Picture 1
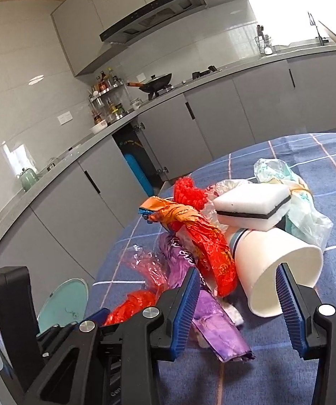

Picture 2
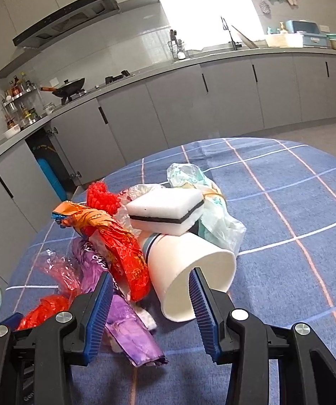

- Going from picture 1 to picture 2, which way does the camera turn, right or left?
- right
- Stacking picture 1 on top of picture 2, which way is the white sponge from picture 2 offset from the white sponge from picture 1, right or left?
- left
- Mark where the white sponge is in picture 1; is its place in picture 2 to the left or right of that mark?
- left
